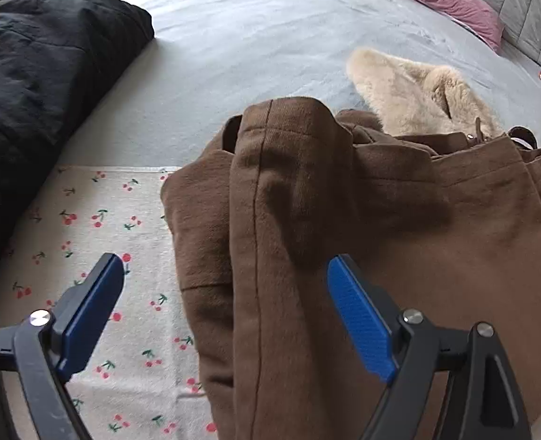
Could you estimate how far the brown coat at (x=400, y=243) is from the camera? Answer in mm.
about 175mm
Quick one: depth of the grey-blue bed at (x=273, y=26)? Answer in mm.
about 403mm
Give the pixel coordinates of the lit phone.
I can't answer that: there isn't a lit phone in the photo.
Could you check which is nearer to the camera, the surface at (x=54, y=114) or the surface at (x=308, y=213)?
the surface at (x=308, y=213)
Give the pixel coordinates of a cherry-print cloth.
(x=112, y=223)
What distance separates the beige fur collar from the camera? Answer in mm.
about 249mm
